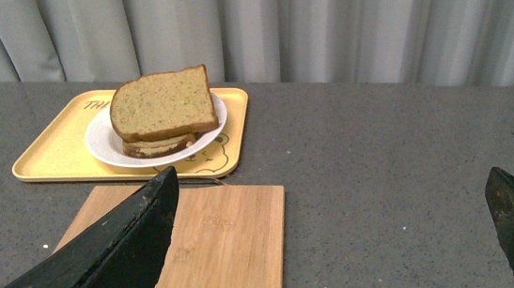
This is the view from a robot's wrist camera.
(1) is the wooden board at (223, 266) on the gripper's right side
Solution: no
(2) What is the depth gap between the gripper fingertips and the wooden board at (223, 266), along the approach direction only? Round it.
Solution: approximately 6 in
